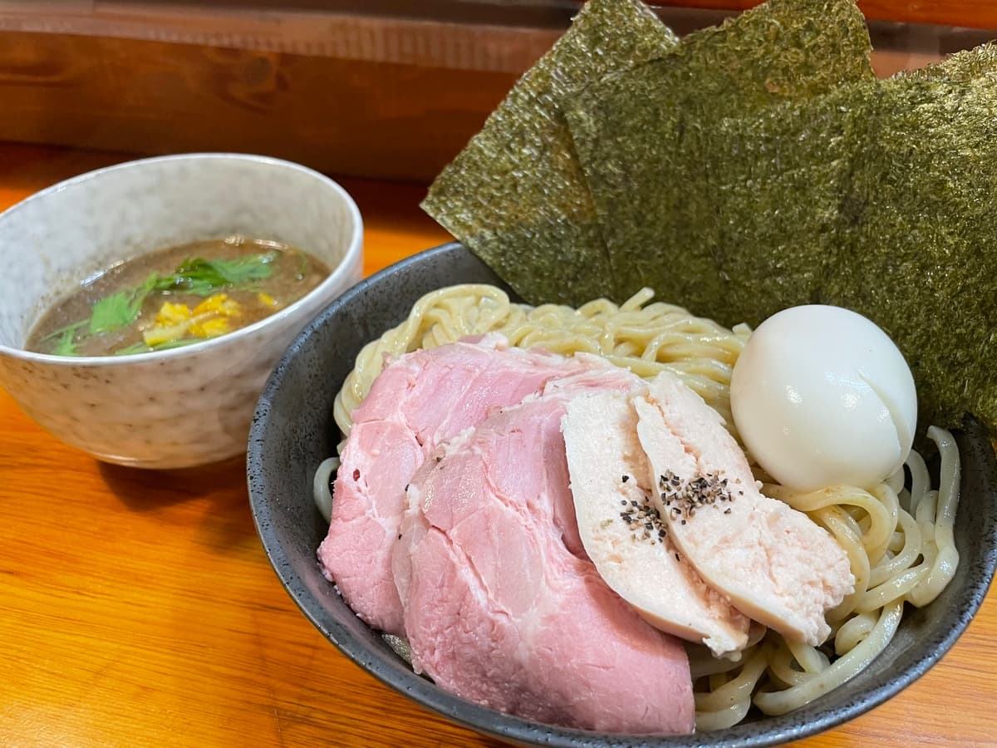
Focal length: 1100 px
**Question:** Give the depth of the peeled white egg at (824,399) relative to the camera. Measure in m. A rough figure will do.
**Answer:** 0.27m

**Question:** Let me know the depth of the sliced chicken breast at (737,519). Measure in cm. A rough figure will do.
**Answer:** 26cm

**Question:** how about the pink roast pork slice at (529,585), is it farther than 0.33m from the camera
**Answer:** no

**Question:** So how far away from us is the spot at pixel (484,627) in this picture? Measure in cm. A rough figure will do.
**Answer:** 25cm

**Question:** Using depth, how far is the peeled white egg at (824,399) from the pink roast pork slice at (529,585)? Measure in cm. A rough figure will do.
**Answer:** 9cm

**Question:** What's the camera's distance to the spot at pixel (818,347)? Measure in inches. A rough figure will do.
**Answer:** 11in

